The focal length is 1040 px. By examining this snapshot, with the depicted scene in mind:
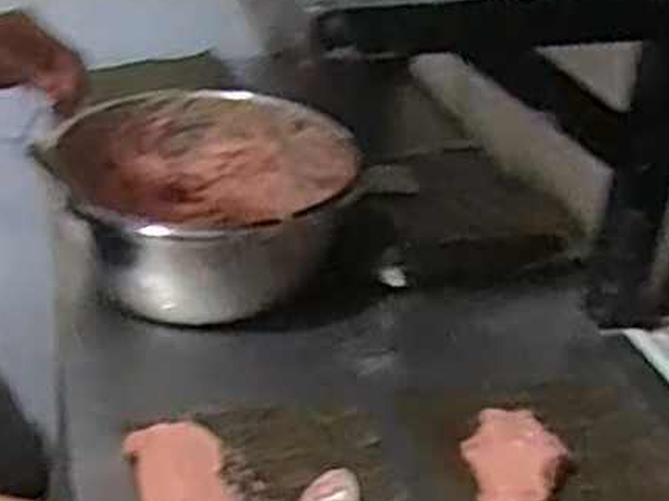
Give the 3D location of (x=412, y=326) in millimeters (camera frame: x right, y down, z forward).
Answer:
(64, 66, 916)

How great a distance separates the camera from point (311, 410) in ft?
2.653

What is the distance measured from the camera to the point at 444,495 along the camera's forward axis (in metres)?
0.739

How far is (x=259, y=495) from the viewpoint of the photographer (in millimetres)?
727

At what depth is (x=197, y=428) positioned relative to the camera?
0.773 m

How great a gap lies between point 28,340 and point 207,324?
777 millimetres

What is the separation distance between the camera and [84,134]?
0.997 meters

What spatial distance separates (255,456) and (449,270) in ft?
0.963

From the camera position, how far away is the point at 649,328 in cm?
94.9

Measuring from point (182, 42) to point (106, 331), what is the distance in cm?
66.0

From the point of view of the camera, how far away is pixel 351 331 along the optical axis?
35.78 inches

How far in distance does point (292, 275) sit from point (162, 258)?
109 millimetres

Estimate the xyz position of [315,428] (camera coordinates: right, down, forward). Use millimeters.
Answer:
(-15, 135, 789)

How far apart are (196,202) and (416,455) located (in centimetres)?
39.4

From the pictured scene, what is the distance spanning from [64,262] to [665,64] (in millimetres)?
510

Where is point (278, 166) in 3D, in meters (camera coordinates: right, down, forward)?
(-0.057, -0.083, 1.042)

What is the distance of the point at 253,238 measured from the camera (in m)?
0.824

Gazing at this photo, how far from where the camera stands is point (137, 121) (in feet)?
3.331
